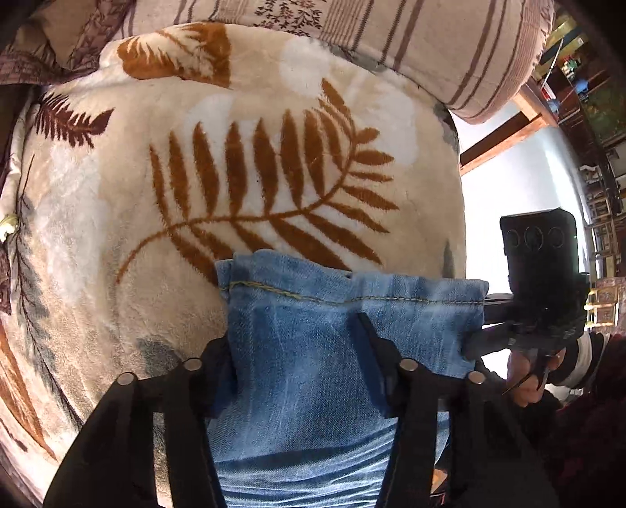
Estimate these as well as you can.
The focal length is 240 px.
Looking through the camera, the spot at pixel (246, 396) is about 0.09 m away.
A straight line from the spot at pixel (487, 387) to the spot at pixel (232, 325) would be 0.10 m long.
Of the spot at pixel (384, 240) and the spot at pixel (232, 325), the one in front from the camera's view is the spot at pixel (232, 325).
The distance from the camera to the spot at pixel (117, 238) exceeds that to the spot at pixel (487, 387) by 0.05 m.
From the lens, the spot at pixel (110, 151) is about 0.11 m away.
